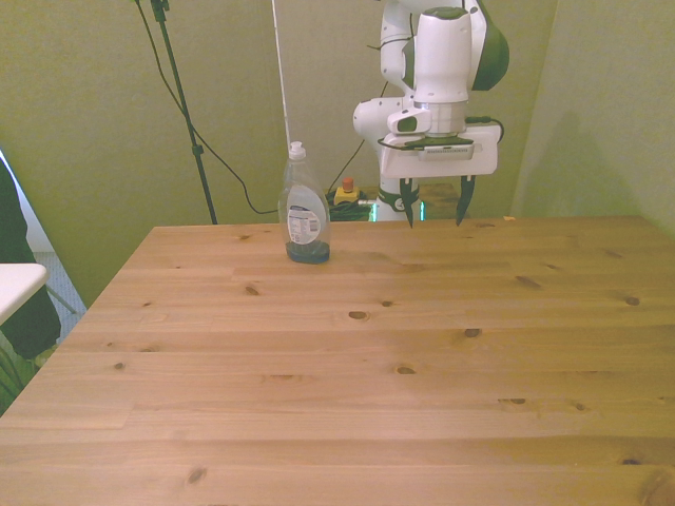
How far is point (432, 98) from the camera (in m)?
0.636
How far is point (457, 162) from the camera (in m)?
0.699
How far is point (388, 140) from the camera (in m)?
0.685
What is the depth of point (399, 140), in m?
0.676
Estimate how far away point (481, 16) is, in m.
0.726
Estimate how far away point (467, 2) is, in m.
0.742
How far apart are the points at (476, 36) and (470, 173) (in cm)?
22.4
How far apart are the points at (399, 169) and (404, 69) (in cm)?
16.6
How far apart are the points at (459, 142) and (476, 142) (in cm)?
2.8
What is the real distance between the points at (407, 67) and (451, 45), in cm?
9.7
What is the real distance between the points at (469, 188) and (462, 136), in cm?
9.5
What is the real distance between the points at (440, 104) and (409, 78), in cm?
7.9
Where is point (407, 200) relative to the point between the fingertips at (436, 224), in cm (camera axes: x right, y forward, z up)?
-5.9, -3.2, 4.0
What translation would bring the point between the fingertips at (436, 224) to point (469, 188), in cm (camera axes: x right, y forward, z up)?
4.9, -4.5, 6.0
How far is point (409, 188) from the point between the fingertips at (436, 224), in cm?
9.4
